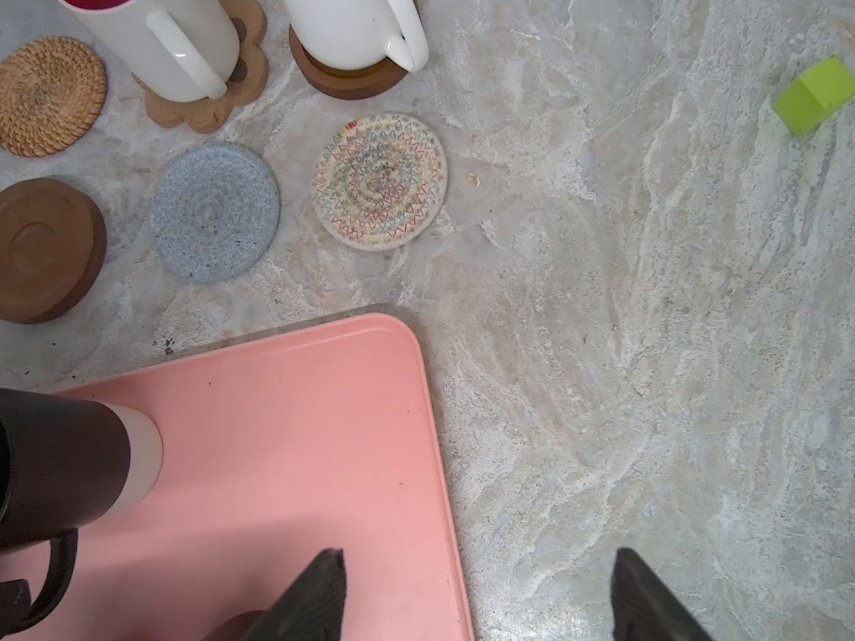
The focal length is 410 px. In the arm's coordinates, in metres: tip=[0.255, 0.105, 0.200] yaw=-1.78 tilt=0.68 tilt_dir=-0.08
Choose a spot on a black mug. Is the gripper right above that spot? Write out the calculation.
Black mug: at (15, 461)
Spot straight below the gripper: (493, 479)
Gap right in the picture ≈ -0.225 m
Gap up in the picture ≈ 0.020 m
Picture right, in the arm's axes = (cos(yaw), sin(yaw)) = (cos(-1.78), sin(-1.78)) = (-0.208, -0.978)
Picture up, in the arm's axes = (-sin(yaw), cos(yaw)) = (0.978, -0.208)
Move = gap right · picture right + gap up · picture up = -0.225 · (-0.208, -0.978) + 0.020 · (0.978, -0.208) = (0.066, 0.216) m
New position = tip + move = (0.255, 0.105) + (0.066, 0.216) = (0.321, 0.321) m
Length of the move = √(0.066² + 0.216²) = 0.226 m
Lined up (within 0.02 m)? 0.226 ≥ 0.02, so no
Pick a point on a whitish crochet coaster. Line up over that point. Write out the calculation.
Whitish crochet coaster: at (381, 180)
Spot straight below the gripper: (493, 479)
Gap right in the picture ≈ -0.082 m
Gap up in the picture ≈ 0.208 m
Picture right, in the arm's axes = (cos(yaw), sin(yaw)) = (cos(-1.78), sin(-1.78)) = (-0.208, -0.978)
Picture up, in the arm's axes = (-sin(yaw), cos(yaw)) = (0.978, -0.208)
Move = gap right · picture right + gap up · picture up = -0.082 · (-0.208, -0.978) + 0.208 · (0.978, -0.208) = (0.220, 0.037) m
New position = tip + move = (0.255, 0.105) + (0.220, 0.037) = (0.475, 0.142) m
Length of the move = √(0.220² + 0.037²) = 0.223 m
Lined up to begin with (within 0.02 m)? 0.223 ≥ 0.02, so no
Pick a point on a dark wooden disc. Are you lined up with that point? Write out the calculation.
Dark wooden disc: at (35, 243)
Spot straight below the gripper: (493, 479)
Gap right in the picture ≈ -0.361 m
Gap up in the picture ≈ 0.172 m
Picture right, in the arm's axes = (cos(yaw), sin(yaw)) = (cos(-1.78), sin(-1.78)) = (-0.208, -0.978)
Picture up, in the arm's axes = (-sin(yaw), cos(yaw)) = (0.978, -0.208)
Move = gap right · picture right + gap up · picture up = -0.361 · (-0.208, -0.978) + 0.172 · (0.978, -0.208) = (0.243, 0.317) m
New position = tip + move = (0.255, 0.105) + (0.243, 0.317) = (0.498, 0.422) m
Length of the move = √(0.243² + 0.317²) = 0.399 m
Lined up (within 0.02 m)? 0.399 ≥ 0.02, so no
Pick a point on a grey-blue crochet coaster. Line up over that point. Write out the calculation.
Grey-blue crochet coaster: at (215, 205)
Spot straight below the gripper: (493, 479)
Gap right in the picture ≈ -0.213 m
Gap up in the picture ≈ 0.194 m
Picture right, in the arm's axes = (cos(yaw), sin(yaw)) = (cos(-1.78), sin(-1.78)) = (-0.208, -0.978)
Picture up, in the arm's axes = (-sin(yaw), cos(yaw)) = (0.978, -0.208)
Move = gap right · picture right + gap up · picture up = -0.213 · (-0.208, -0.978) + 0.194 · (0.978, -0.208) = (0.234, 0.168) m
New position = tip + move = (0.255, 0.105) + (0.234, 0.168) = (0.489, 0.273) m
Length of the move = √(0.234² + 0.168²) = 0.288 m
Lined up to begin with (within 0.02 m)? 0.288 ≥ 0.02, so no
